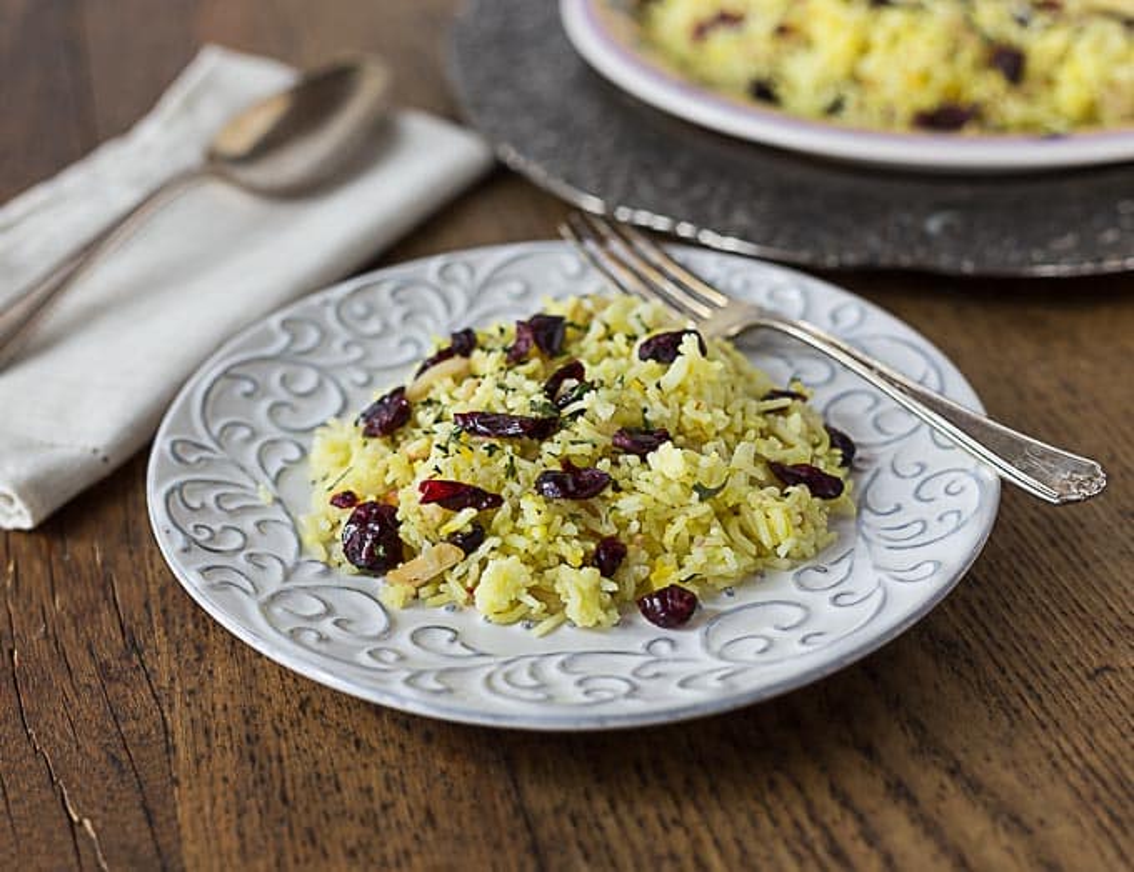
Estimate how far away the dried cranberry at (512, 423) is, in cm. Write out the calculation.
Opposite edges: (454, 421), (556, 428)
Actual size: about 2.4 cm
Size in the image = sqrt((556 - 454)^2 + (428 - 421)^2) = 102 px
Focal length: about 2190 px
Depth = focal length * actual size / size in the image = 2190 * 2.4 / 102 = 51.5 cm
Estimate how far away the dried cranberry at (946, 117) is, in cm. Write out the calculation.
Opposite edges: (913, 119), (979, 116)
Actual size: about 2.1 cm
Size in the image = sqrt((979 - 913)^2 + (119 - 116)^2) = 66 px
Depth = focal length * actual size / size in the image = 2190 * 2.1 / 66 = 69.7 cm
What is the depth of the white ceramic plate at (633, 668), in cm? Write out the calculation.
Opposite edges: (147, 482), (1003, 487)
Actual size: about 20.4 cm
Size in the image = sqrt((1003 - 147)^2 + (487 - 482)^2) = 856 px
Depth = focal length * actual size / size in the image = 2190 * 20.4 / 856 = 52.2 cm
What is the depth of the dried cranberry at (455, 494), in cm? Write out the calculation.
Opposite edges: (418, 486), (500, 505)
Actual size: about 2.0 cm
Size in the image = sqrt((500 - 418)^2 + (505 - 486)^2) = 84 px
Depth = focal length * actual size / size in the image = 2190 * 2.0 / 84 = 52.1 cm
